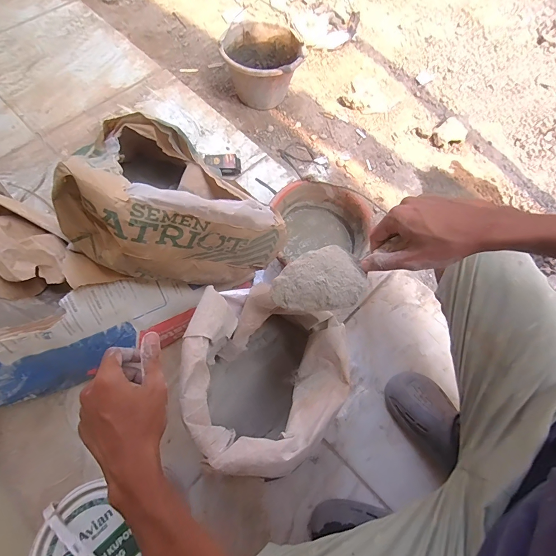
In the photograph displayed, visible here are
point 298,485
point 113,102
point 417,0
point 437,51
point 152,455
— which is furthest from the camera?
point 417,0

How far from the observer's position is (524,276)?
488mm

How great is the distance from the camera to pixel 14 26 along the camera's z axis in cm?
122.5

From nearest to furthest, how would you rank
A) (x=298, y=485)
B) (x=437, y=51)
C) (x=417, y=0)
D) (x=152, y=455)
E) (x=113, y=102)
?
(x=152, y=455) < (x=298, y=485) < (x=113, y=102) < (x=437, y=51) < (x=417, y=0)

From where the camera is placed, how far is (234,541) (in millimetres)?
617

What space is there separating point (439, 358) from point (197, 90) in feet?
3.71

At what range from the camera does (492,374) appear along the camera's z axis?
48.6 cm

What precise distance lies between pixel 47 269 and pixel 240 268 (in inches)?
15.48

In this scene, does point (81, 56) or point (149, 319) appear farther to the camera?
point (81, 56)

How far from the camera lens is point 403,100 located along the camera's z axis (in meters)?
1.20

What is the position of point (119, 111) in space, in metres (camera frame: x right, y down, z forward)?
(-0.520, -0.549, 1.070)

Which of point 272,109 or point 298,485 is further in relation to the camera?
point 272,109

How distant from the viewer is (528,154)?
1.13m

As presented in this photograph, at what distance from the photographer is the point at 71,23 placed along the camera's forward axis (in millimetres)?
1245

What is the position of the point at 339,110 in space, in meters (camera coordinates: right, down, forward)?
(0.222, -0.602, 1.169)

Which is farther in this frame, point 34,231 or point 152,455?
point 34,231

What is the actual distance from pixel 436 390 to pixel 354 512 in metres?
0.29

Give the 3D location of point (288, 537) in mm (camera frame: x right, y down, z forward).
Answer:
(21, 497, 624)

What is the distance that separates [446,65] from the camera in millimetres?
1308

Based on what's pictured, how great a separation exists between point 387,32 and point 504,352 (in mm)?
1486

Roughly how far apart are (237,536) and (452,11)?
83.15 inches

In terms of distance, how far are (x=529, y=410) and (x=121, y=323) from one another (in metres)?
0.69

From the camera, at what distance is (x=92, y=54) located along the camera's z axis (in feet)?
3.84
